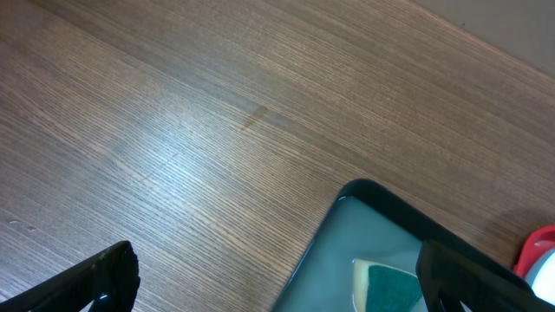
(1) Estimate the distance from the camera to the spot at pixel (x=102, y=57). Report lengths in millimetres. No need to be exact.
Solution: 298 millimeters
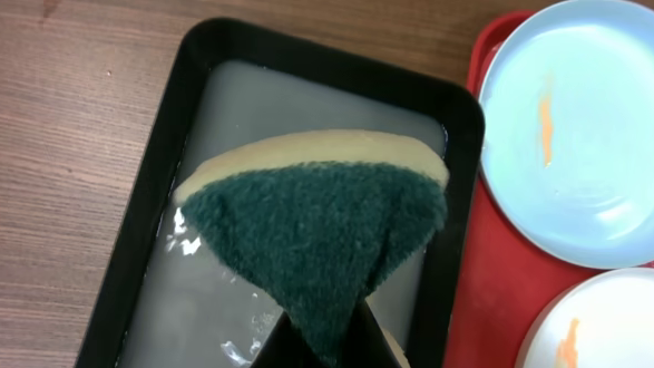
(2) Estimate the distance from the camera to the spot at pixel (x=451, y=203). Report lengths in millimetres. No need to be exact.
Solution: 235 millimeters
